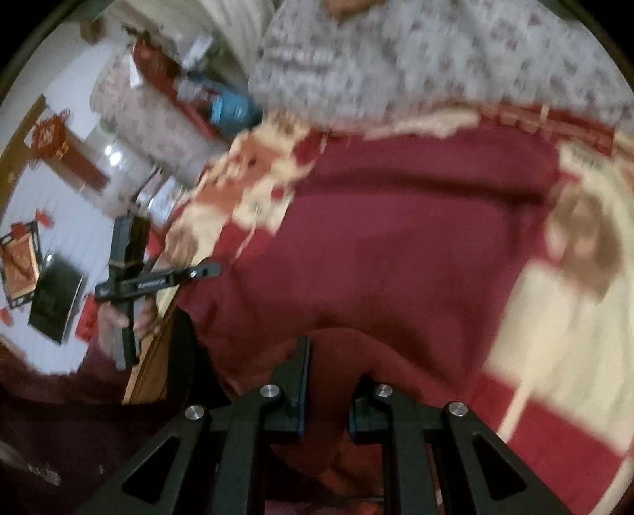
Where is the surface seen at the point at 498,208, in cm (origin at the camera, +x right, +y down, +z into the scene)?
(15.9, -6.4, 16.6)

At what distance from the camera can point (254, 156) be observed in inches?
23.55

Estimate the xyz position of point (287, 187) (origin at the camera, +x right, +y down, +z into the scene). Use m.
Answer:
(-0.068, -0.211, 0.514)

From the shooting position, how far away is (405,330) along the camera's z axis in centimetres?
17.1

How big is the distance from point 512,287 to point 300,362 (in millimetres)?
152

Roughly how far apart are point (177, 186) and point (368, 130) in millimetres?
1392

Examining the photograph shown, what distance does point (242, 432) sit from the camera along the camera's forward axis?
6.1cm

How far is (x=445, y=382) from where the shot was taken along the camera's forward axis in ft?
0.465

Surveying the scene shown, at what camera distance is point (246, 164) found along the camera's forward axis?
60.6cm

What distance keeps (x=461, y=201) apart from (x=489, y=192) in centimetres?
3.1

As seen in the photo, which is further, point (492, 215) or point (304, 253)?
point (304, 253)

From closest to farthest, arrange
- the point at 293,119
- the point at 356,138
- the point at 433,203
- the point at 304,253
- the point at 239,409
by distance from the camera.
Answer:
the point at 239,409, the point at 433,203, the point at 304,253, the point at 356,138, the point at 293,119

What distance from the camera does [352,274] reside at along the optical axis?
23.0cm

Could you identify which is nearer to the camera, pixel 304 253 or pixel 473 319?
pixel 473 319

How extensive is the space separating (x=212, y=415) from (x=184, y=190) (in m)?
1.732

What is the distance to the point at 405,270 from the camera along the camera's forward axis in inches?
7.76

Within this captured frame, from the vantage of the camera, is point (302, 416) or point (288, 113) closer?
point (302, 416)

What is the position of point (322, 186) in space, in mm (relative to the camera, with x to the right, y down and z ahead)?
(7, -151, 368)

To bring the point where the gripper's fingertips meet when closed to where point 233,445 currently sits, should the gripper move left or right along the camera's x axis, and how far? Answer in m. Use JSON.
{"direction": "left", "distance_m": 0.025}

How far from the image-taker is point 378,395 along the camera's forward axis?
0.078 m

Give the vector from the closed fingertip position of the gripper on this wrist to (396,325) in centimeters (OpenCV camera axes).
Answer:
(5.8, -0.4, 4.7)

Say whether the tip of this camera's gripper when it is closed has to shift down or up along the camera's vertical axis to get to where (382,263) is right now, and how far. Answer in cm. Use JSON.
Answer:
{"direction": "up", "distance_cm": 5.3}

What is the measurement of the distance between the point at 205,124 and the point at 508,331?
1.244 metres

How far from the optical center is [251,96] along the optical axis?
0.764 m

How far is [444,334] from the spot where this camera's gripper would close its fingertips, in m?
0.094

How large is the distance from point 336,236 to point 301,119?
572 millimetres

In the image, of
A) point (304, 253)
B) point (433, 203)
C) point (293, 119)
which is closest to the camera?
point (433, 203)
